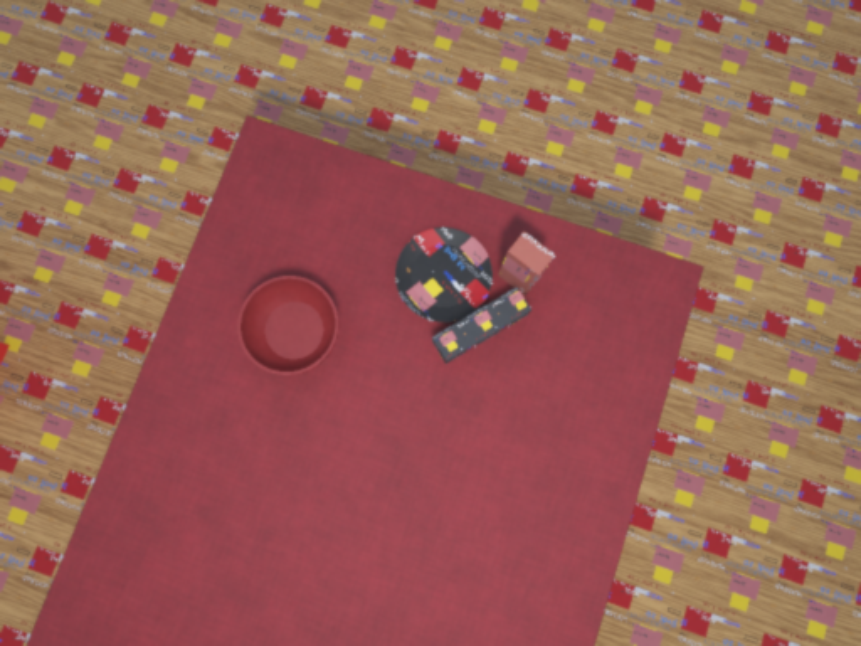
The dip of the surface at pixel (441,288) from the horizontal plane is 0°.
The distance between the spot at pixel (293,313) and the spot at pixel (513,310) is 14.6in.
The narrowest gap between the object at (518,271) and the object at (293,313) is 11.0in.
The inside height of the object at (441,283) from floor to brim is 0.4in.
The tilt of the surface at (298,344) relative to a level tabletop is 0°.
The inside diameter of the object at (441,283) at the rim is 6.4in.
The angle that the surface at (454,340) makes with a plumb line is 89°.
